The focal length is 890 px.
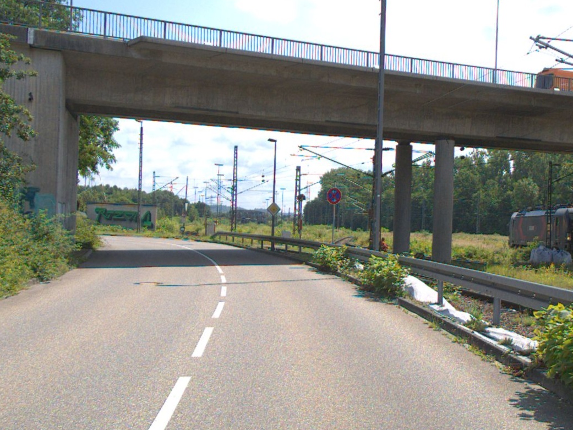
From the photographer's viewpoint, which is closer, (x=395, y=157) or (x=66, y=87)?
(x=66, y=87)

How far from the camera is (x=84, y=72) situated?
3590 centimetres

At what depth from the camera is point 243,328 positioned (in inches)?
516

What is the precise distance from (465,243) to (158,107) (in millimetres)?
35571

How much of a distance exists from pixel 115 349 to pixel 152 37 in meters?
22.9

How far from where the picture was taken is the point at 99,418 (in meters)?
7.14

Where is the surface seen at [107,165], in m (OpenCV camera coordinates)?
(-10.57, -2.75, 53.47)

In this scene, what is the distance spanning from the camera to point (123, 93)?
36.8 metres

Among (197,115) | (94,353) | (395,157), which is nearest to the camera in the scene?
(94,353)

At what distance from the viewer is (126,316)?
1480 centimetres

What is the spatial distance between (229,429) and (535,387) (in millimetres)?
3128

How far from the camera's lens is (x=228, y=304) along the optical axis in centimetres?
1711

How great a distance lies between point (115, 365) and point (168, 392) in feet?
5.89

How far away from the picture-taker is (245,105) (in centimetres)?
3959

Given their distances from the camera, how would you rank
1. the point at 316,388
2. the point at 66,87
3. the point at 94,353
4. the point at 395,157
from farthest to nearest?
1. the point at 395,157
2. the point at 66,87
3. the point at 94,353
4. the point at 316,388

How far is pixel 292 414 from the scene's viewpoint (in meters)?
7.18

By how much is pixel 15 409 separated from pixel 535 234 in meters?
58.5

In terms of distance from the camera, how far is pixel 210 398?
25.8 feet

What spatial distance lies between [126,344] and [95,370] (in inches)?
78.6

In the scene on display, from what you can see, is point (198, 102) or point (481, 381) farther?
point (198, 102)

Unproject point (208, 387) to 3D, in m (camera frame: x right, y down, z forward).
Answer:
(-0.73, 1.55, 8.42)

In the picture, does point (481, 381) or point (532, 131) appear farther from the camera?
point (532, 131)

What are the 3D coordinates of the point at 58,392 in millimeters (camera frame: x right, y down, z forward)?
(-2076, 1544, 8216)
